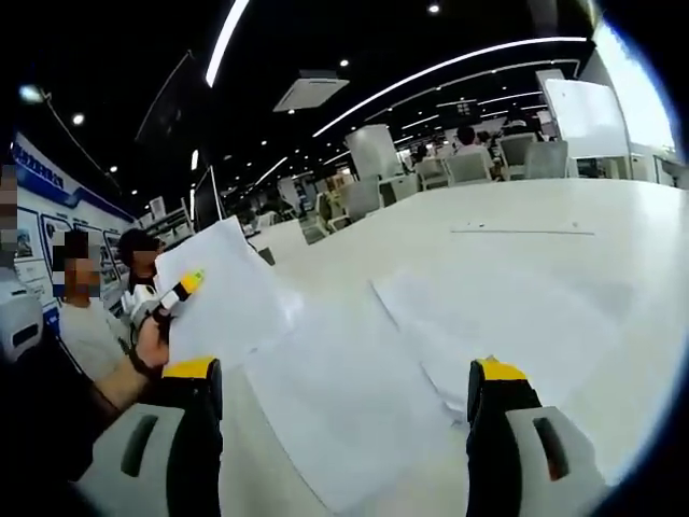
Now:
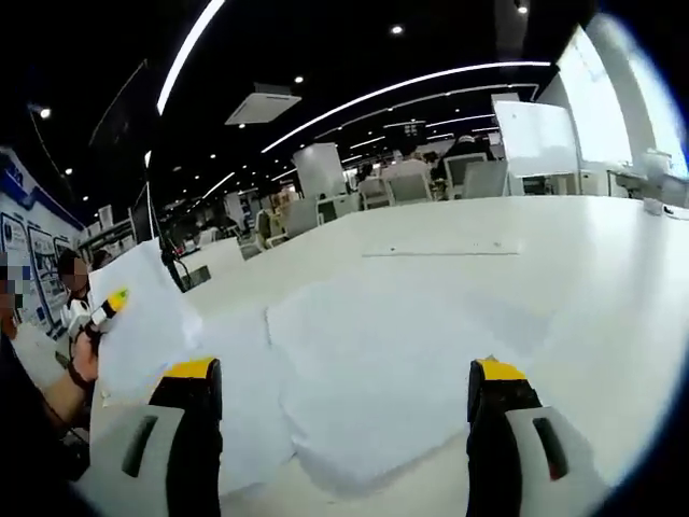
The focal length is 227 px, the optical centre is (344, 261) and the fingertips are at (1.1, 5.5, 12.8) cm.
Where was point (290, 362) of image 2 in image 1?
[419, 338]
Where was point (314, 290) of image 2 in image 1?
[417, 266]
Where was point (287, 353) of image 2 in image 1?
[413, 330]
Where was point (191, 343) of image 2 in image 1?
[290, 323]
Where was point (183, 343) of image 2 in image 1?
[278, 324]
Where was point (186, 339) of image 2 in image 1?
[285, 319]
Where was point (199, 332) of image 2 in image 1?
[298, 311]
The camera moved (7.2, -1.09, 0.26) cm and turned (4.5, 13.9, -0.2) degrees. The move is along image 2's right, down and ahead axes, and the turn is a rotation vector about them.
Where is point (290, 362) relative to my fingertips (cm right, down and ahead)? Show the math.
Same point in image 1: (419, 338)
Lens distortion: too large to triangulate
Depth: about 19.9 cm
Right of the camera: about -5.3 cm
Down from the camera: about 9.7 cm
Offset = (right, down, depth) - fingertips = (-5.3, 9.7, 19.9) - (1.1, 5.5, 12.8) = (-6.4, 4.2, 7.1) cm
Would closing now pinch that exact spot? no
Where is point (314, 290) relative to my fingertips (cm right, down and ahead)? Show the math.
Same point in image 1: (417, 266)
Lens distortion: small
Without the rotation = (417, 266) rotated by (-4.5, -13.9, 0.2) degrees = (360, 283)
Shift in x = 360 - 314 = 46 px
Pixels from centre = 360 - 344 = 16 px
Depth = (focal length * move right - pixels from centre * move ahead) / shift = (227 * 7.2 - 16 * 0.26) / 46 = (1634.4 - 4.16) / 46 = 1630.24 / 46 = 35.4 cm
Right of the camera = (x - centre x) * depth / focal length = (314 - 344) * 35.4 / 227 = -4.7 cm
Down from the camera = (y - centre y) * depth / focal length = (290 - 261) * 35.4 / 227 = 4.5 cm
Offset = (right, down, depth) - fingertips = (-4.7, 4.5, 35.4) - (1.1, 5.5, 12.8) = (-5.8, -1.0, 22.6) cm
Would closing now pinch that exact spot? no
